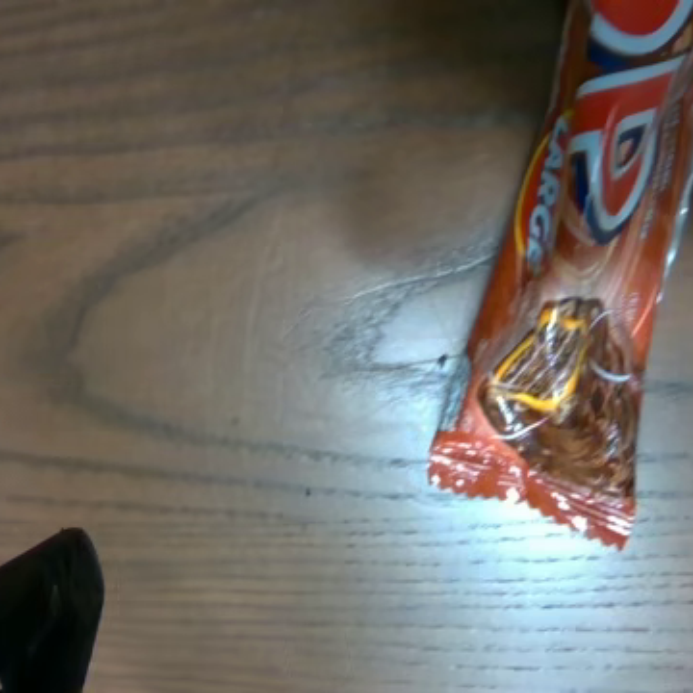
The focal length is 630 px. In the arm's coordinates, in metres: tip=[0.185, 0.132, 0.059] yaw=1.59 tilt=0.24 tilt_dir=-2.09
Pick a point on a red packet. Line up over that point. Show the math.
Red packet: pixel (536, 439)
Going straight down, the gripper lands at: (451, 418)
Offset right in the image ≈ 0.020 m
Offset up in the image ≈ -0.001 m
Image right, in the arm's axes = (cos(yaw), sin(yaw)) = (cos(1.59), sin(1.59)) = (-0.019, 1.000)
Image up, in the arm's axes = (-sin(yaw), cos(yaw)) = (-1.000, -0.019)
Move = offset right * image right + offset up * image up = 0.020 * (-0.019, 1.000) + (-0.001) * (-1.000, -0.019) = (0.001, 0.020) m
New position = tip + move = (0.185, 0.132) + (0.001, 0.020) = (0.186, 0.152) m
Distance to move = sqrt(0.001^2 + 0.020^2) = 0.02002 m
Lined up already (within 0.02 m)? 0.02002 >= 0.02, so no
